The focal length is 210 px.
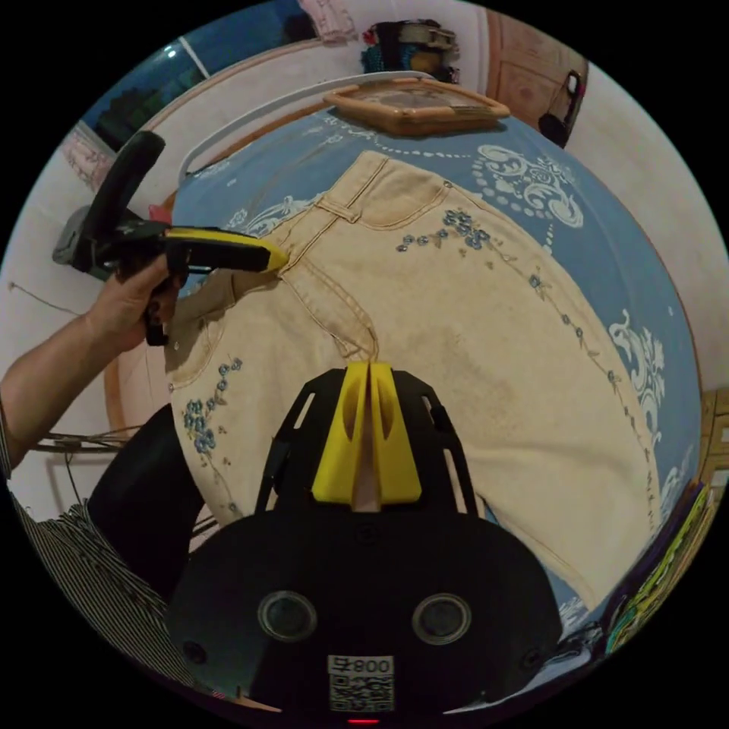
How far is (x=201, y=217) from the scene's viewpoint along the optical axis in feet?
1.01

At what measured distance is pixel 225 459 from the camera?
0.20m

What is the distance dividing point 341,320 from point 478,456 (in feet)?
0.62

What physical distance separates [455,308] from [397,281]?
70mm

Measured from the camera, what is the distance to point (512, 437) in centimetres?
17.3

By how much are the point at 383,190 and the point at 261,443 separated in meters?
0.34

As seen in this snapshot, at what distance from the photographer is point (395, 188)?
0.22 m

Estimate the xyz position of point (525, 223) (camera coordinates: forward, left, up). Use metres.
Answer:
(0.212, -0.230, 0.216)

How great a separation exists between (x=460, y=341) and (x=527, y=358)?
3.10 inches

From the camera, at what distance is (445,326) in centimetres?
20.8

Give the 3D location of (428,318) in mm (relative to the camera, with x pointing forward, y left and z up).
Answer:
(212, -65, 56)

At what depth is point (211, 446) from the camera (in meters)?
0.20

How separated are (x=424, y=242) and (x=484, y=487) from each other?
26.9 centimetres

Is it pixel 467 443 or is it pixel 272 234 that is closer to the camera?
pixel 467 443

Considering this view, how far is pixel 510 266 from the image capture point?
20.4 centimetres

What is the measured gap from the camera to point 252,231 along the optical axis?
0.27 metres

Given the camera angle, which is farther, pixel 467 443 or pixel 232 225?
pixel 232 225

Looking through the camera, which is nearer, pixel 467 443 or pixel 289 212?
pixel 467 443

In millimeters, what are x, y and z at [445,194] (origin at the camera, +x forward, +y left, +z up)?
(211, -104, 235)

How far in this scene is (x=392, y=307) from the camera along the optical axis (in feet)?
0.72

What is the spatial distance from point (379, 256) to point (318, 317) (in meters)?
0.10
